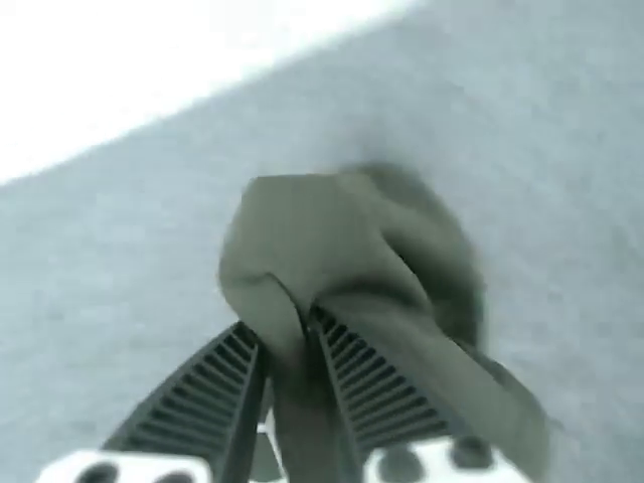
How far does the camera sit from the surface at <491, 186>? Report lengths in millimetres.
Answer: 353 millimetres
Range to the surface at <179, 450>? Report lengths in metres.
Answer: 0.080 metres
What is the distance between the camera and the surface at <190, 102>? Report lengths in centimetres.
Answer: 38.9 centimetres
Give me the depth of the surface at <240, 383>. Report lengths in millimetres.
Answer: 99 millimetres
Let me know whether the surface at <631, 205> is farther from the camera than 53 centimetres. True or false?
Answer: false
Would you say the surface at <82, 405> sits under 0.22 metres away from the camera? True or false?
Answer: false
